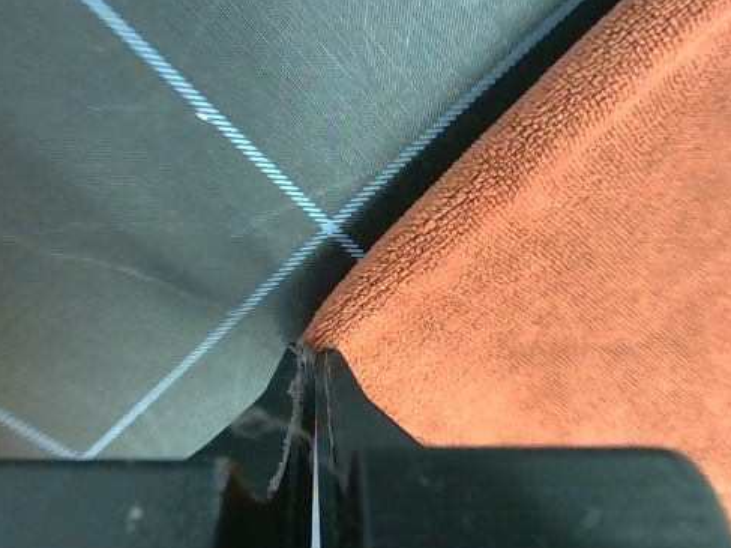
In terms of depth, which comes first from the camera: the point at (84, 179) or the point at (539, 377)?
That's the point at (84, 179).
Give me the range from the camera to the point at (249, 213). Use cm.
That's 14.6 cm.
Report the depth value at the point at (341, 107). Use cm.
Approximately 13.9 cm.
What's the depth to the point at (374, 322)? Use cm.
The point at (374, 322) sits about 14.8 cm away.
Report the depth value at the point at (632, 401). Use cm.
Its depth is about 18.6 cm.
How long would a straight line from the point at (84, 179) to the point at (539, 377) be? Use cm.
About 13.5 cm, straight-line.
